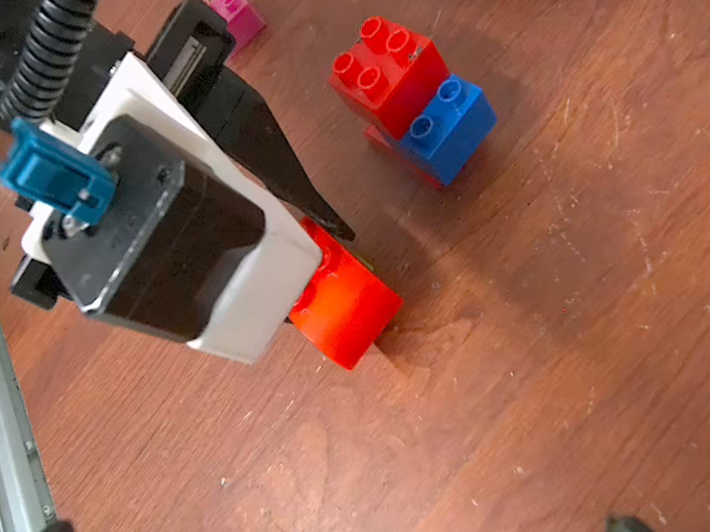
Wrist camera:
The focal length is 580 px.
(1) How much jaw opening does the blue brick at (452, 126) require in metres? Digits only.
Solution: 0.03
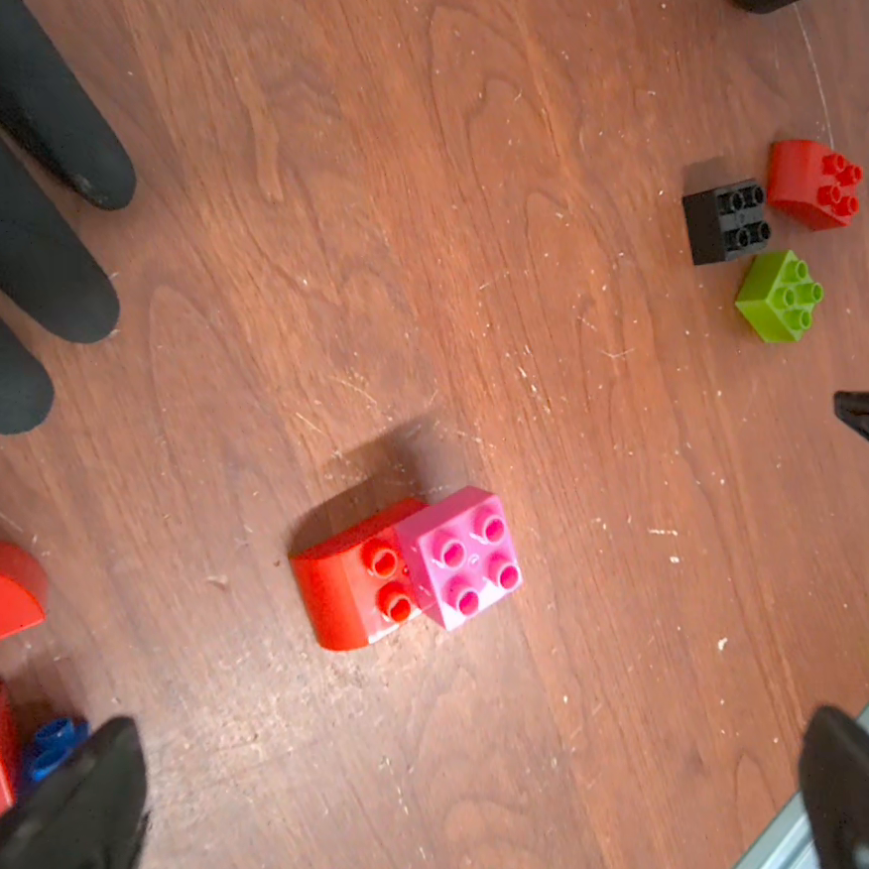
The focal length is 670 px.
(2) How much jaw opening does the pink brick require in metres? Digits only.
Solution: 0.04
